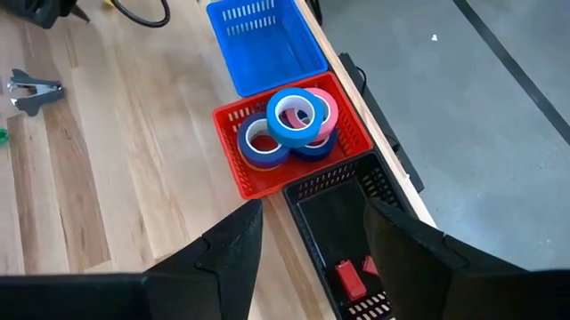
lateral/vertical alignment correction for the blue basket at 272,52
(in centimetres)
left 3.8 / up 5.6
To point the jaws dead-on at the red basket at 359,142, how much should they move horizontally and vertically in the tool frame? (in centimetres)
right 6.9 / down 4.2
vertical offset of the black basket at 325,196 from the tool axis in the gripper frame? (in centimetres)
down 10.8
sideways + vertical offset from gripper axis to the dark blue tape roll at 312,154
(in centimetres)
right 1.5 / down 6.0
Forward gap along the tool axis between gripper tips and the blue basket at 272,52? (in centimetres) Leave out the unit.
35.5
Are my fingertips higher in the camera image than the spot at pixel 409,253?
yes
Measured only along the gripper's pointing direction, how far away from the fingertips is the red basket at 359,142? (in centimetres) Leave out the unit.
22.3
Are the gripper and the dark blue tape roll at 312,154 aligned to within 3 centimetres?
no
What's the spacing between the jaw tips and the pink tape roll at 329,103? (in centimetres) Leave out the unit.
24.7
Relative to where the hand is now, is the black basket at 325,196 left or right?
right
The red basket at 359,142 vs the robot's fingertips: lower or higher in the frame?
higher
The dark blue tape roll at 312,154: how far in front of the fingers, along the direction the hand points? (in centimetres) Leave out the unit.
23.1
